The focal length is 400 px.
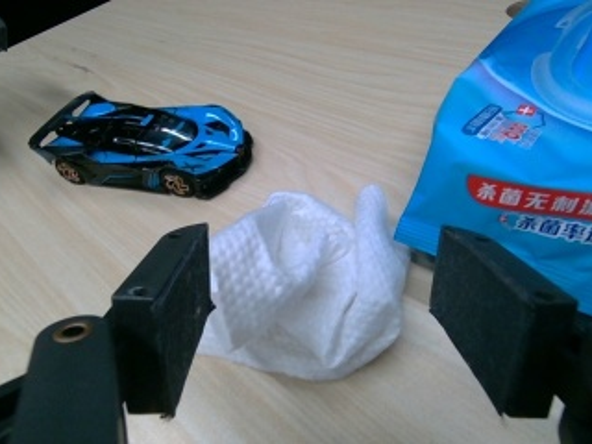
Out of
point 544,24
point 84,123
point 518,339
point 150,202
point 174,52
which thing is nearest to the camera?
point 518,339

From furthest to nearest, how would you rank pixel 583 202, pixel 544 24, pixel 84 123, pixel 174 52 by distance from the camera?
1. pixel 174 52
2. pixel 84 123
3. pixel 544 24
4. pixel 583 202

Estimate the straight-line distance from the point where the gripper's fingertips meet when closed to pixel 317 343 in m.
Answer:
0.059

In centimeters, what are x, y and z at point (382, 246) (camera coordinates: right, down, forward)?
(3.6, 1.0, 17.0)

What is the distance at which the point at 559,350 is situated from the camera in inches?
2.68

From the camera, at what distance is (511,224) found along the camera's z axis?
15.3 cm

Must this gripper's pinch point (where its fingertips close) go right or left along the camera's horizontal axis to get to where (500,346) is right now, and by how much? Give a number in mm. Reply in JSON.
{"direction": "right", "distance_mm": 32}

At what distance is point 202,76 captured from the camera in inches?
14.24

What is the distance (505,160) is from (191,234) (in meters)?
0.119

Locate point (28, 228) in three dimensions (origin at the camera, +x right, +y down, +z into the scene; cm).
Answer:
(-17.4, 0.4, 25.4)

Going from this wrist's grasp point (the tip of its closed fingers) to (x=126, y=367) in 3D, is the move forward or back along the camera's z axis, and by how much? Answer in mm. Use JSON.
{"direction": "back", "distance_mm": 45}

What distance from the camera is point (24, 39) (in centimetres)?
57.7

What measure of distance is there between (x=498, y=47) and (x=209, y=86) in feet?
0.744

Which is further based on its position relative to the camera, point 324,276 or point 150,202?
point 150,202

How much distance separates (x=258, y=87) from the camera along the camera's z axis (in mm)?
331

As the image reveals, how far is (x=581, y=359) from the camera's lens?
6.3 cm

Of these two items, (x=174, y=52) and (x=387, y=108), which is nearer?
(x=387, y=108)

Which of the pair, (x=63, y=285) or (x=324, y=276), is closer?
(x=324, y=276)

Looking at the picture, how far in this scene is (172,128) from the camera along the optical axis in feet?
0.863

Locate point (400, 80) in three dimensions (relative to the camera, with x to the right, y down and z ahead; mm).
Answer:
(78, -106, 303)

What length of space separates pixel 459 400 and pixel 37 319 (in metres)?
0.202

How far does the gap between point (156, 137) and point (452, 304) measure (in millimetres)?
220

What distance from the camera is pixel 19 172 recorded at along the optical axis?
0.301 m

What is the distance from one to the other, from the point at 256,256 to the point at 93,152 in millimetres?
176

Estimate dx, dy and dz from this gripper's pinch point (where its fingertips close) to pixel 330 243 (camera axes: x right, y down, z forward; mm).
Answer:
(10, 3, 61)

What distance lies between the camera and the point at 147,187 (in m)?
0.256
